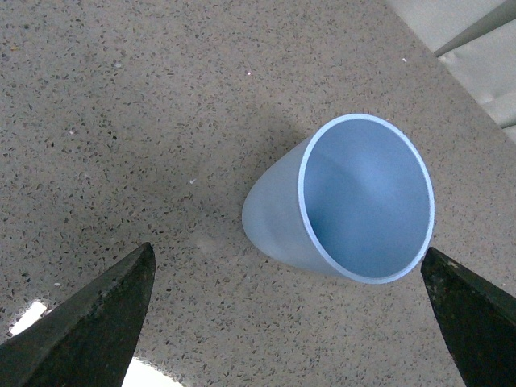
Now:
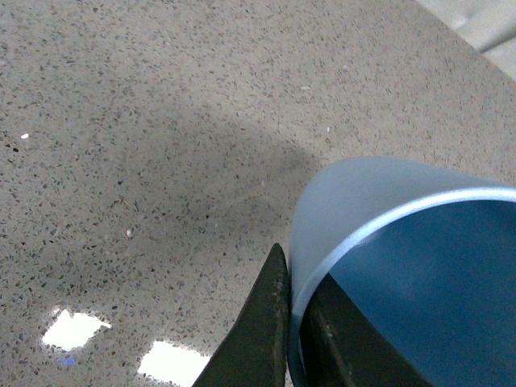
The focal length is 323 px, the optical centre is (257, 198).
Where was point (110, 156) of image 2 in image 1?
[189, 158]
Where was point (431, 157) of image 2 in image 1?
[451, 211]
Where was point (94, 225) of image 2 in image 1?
[167, 213]
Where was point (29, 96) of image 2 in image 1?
[135, 96]
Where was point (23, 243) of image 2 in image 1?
[108, 218]
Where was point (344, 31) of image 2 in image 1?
[391, 89]
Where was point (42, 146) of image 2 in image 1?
[137, 138]
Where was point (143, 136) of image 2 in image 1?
[218, 146]
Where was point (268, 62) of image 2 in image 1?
[327, 104]
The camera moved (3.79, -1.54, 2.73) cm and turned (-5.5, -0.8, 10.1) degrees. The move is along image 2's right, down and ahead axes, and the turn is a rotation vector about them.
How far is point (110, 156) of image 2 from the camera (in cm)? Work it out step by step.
Match in image 1: (189, 158)
Lens distortion: small
Corrected for the turn = (189, 158) rotated by (5.5, 0.8, -10.1) degrees = (184, 139)
Shift in x = 184 - 110 = 74 px
Pixels from centre = 184 - 257 = -73 px
Depth = (focal length × move right - pixels from centre × move ahead) / shift = (323 × 3.79 - (-73) × 2.73) / 74 = (1224.17 - (-199.29)) / 74 = 1423.46 / 74 = 19.2 cm
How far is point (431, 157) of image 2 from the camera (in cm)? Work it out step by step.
Match in image 1: (451, 211)
Lens distortion: small
Corrected for the turn = (451, 211) rotated by (5.5, 0.8, -10.1) degrees = (455, 145)
Shift in x = 455 - 431 = 24 px
Pixels from centre = 455 - 257 = 198 px
Depth = (focal length × move right - pixels from centre × move ahead) / shift = (323 × 3.79 - 198 × 2.73) / 24 = (1224.17 - 540.54) / 24 = 683.63 / 24 = 28.5 cm
